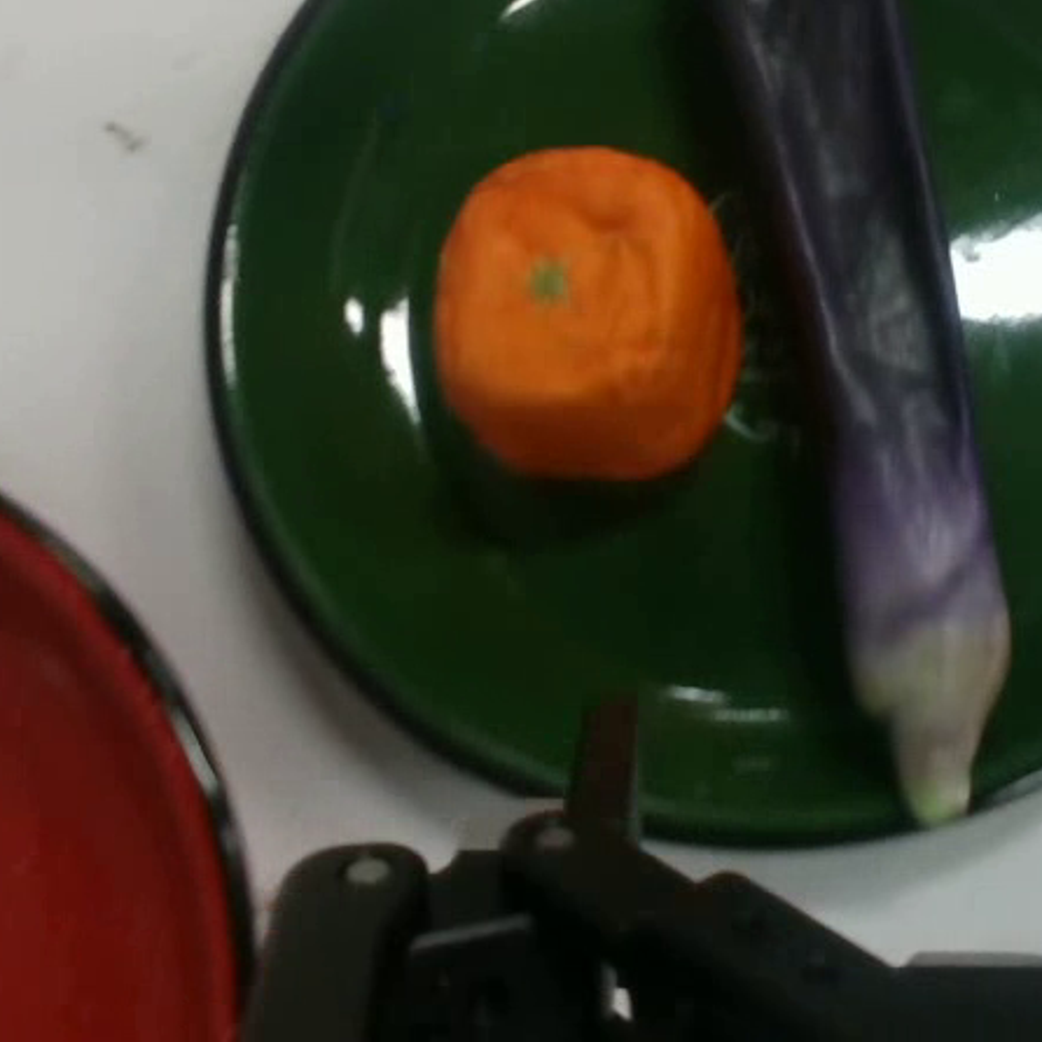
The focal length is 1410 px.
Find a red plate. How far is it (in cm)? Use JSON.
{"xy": [108, 926], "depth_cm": 28.7}
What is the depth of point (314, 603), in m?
0.272
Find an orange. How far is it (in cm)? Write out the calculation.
Position in the image: (585, 328)
Edge pixels: (588, 148), (588, 477)
Apparent size = 477 - 148 = 329 px
Real size: about 6.5 cm
Distance = focal length * real size / apparent size = 1410 * 6.5 / 329 = 27.9 cm
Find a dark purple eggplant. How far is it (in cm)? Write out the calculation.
Position in the image: (802, 3)
Edge pixels: (815, 371), (962, 340)
Apparent size = sqrt((962 - 815)^2 + (371 - 340)^2) = 150 px
Real size: about 2.9 cm
Distance = focal length * real size / apparent size = 1410 * 2.9 / 150 = 27.3 cm
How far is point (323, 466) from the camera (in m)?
0.290
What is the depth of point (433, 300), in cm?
30.9
